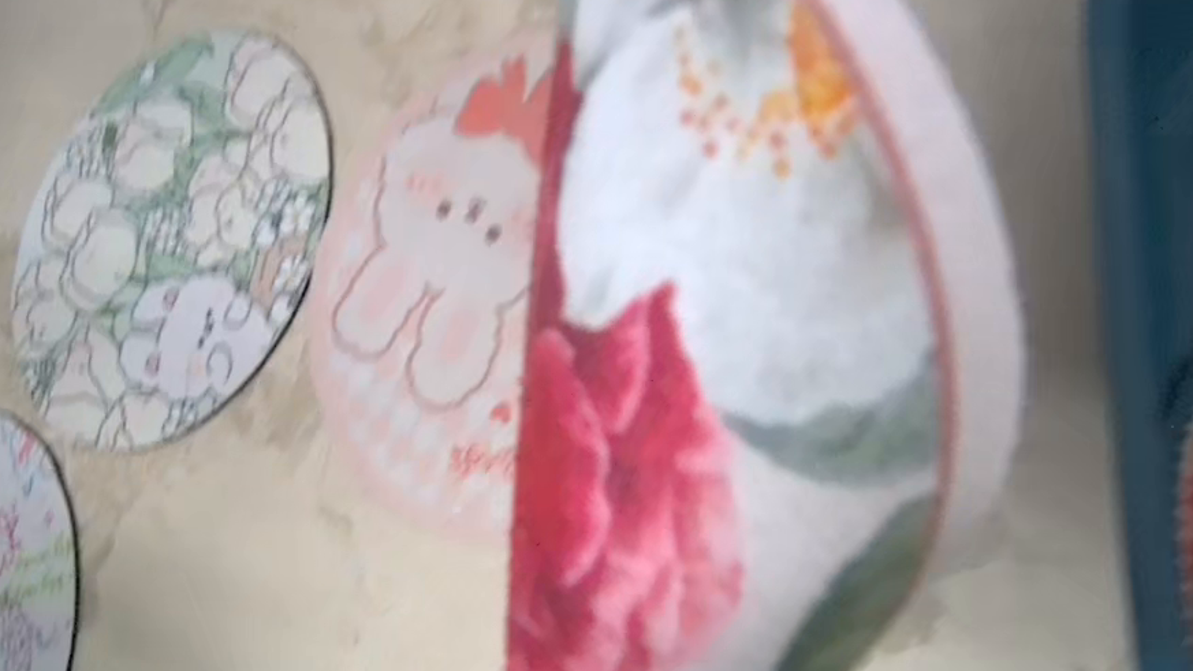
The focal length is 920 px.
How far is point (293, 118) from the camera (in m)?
0.391
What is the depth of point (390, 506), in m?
0.324
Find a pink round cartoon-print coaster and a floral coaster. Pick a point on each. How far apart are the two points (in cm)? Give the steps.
Pink round cartoon-print coaster: pixel (428, 241), depth ≈ 34.5 cm
Floral coaster: pixel (163, 258), depth ≈ 40.1 cm
Offset across the image ≈ 12.3 cm
Depth offset = 40.1 - 34.5 = 5.6 cm
Total distance = √(offset across the image² + depth offset²) = √(12.3² + 5.6²) = 13.5 cm
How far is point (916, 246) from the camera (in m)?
0.066
